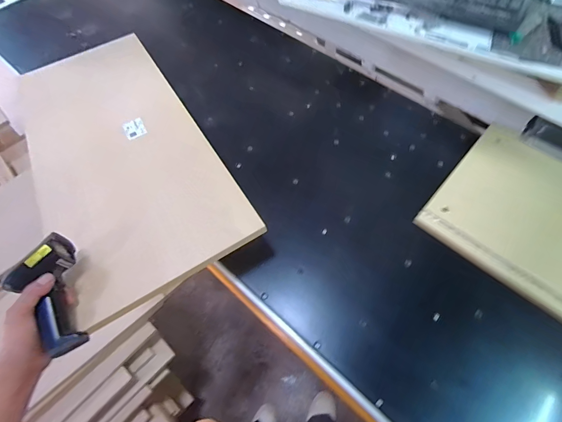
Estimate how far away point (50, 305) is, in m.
0.424
